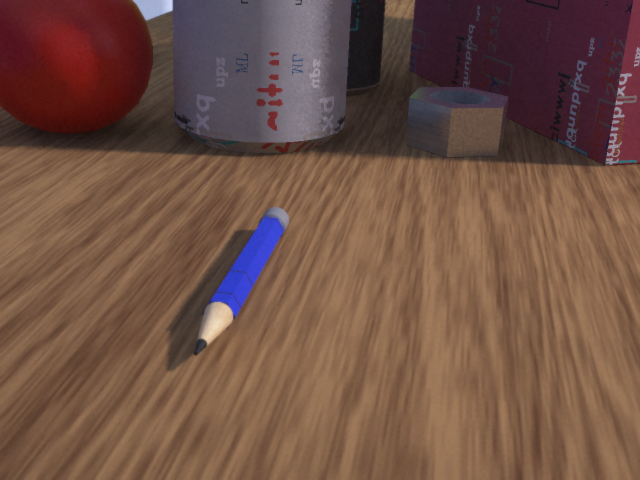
Depth reading at the nut near x=456, y=121? Reply in plain English. -> Looks like 0.357m.
Which is the more faraway one, the pencil near x=241, y=277 or point x=632, y=63? Reply in plain English. -> It's point x=632, y=63.
Depth reading at point x=184, y=202? Reply in plain English. -> About 0.298m.
depth of point x=241, y=107
Reply in plain English. -> Approximately 0.343m.
